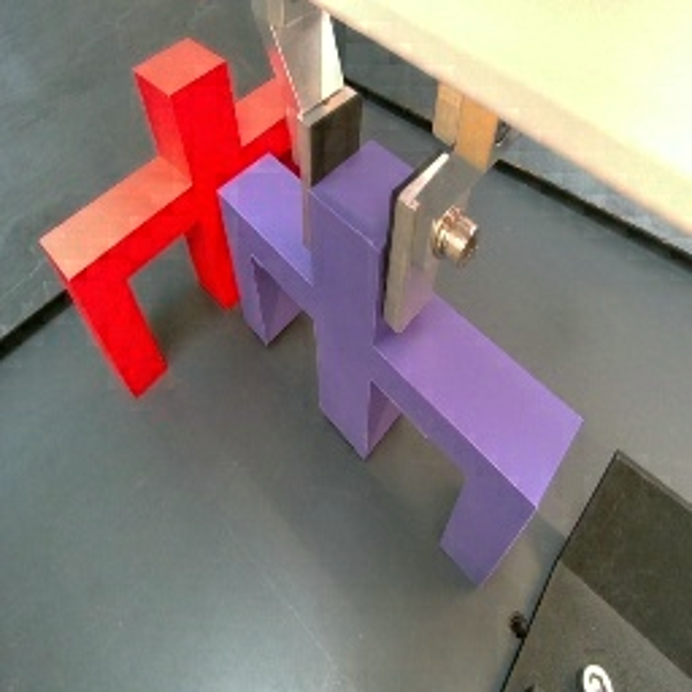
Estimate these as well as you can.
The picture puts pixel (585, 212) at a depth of 0.280 m.
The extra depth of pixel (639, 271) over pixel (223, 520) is 0.062 m.
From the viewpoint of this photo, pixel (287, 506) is 0.193 m away.
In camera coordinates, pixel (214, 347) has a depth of 0.239 m.
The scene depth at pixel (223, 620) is 0.171 m.
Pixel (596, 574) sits 0.163 m from the camera.
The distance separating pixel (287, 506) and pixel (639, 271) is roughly 0.231 m.
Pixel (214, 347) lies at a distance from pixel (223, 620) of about 0.110 m.
